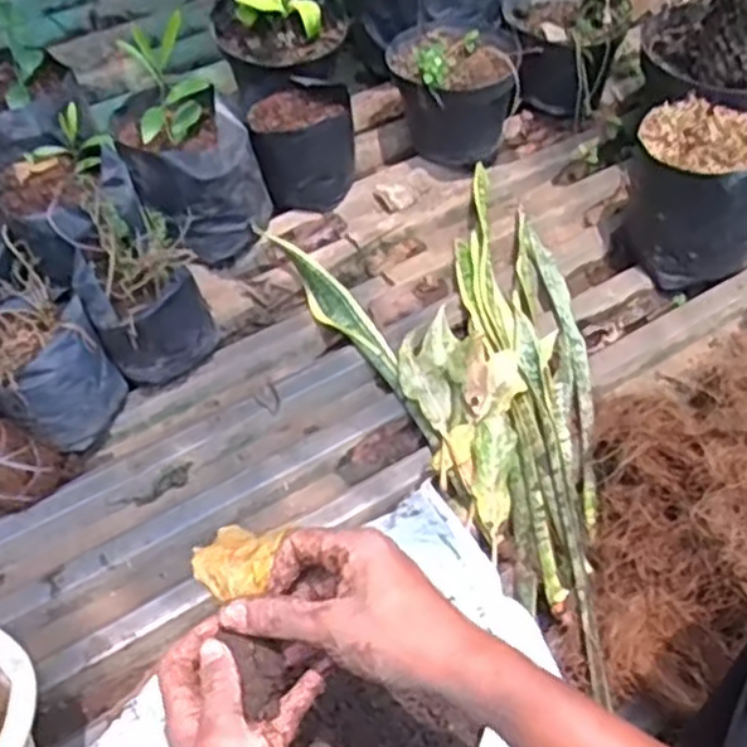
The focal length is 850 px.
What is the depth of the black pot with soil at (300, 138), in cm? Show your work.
Opposite edges: (300, 81), (300, 211)
True span ~ 16.5 cm
Span in pixels = 211 - 81 = 130 px
Distance = focal length * true span / span in pixels = 850 * 16.5 / 130 = 107.9 cm
